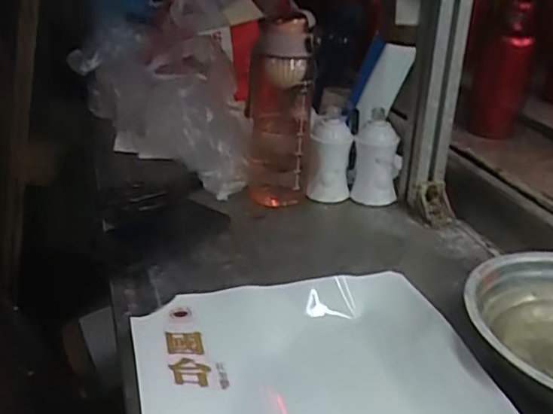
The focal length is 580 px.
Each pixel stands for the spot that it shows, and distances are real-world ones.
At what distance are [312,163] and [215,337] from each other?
32.8 centimetres

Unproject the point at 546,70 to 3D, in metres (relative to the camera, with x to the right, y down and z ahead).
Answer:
(0.487, -0.247, 1.048)

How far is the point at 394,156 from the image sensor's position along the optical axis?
2.436 ft

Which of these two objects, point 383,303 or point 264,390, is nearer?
point 264,390

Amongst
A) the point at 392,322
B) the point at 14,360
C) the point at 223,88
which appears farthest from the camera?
the point at 223,88

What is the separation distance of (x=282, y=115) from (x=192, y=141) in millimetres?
144

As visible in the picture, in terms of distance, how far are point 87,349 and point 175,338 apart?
0.968 meters

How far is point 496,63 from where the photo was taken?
905 mm

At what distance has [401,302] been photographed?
0.523 meters

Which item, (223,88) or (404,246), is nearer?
(404,246)

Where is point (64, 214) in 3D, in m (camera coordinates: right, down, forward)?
(-0.394, 0.013, 1.080)

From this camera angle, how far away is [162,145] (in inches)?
32.23

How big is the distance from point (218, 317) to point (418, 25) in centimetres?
40.8

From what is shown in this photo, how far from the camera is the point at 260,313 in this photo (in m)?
0.521

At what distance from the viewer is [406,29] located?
0.696 m

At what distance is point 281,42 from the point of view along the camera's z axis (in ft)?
2.352

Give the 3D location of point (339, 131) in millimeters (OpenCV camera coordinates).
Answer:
(83, -100, 765)

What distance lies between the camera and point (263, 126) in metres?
0.759

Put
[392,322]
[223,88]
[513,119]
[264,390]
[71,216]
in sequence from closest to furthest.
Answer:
[264,390]
[392,322]
[223,88]
[513,119]
[71,216]

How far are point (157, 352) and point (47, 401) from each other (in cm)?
34.7

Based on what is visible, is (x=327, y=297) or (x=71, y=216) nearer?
(x=327, y=297)

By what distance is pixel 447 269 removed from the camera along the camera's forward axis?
66.8cm

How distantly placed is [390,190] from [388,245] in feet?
0.355
